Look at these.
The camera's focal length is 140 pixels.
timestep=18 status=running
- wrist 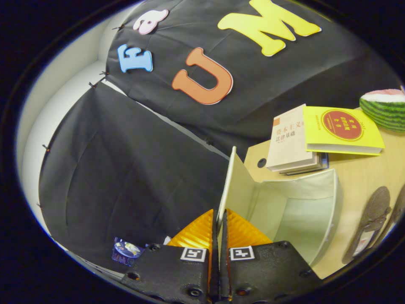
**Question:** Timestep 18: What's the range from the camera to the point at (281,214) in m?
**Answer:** 0.313 meters

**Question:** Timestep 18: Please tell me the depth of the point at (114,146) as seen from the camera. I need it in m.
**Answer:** 0.921 meters

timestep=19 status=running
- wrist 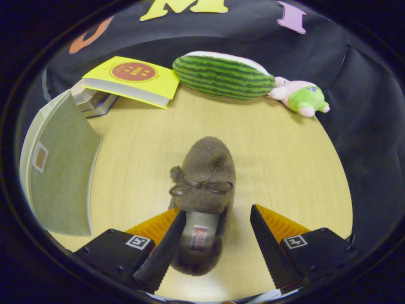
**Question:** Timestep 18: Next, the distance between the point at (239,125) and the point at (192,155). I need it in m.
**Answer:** 0.433 meters

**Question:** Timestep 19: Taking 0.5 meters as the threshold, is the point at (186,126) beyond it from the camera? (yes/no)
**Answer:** no

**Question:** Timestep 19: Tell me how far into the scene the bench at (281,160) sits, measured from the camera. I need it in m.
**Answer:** 0.260 meters

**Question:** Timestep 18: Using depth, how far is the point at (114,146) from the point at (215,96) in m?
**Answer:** 0.869 meters

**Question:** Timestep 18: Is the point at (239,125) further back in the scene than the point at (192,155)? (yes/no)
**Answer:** no

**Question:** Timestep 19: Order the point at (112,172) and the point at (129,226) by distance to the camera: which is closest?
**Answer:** the point at (129,226)

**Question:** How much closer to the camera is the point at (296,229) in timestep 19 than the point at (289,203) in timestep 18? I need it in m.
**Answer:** 0.250 meters

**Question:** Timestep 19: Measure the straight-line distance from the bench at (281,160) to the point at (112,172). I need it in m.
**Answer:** 0.351 meters

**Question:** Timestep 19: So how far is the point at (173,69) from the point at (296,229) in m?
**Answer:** 0.488 meters

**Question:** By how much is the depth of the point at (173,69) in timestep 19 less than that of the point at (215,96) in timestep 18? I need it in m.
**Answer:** 0.322 meters

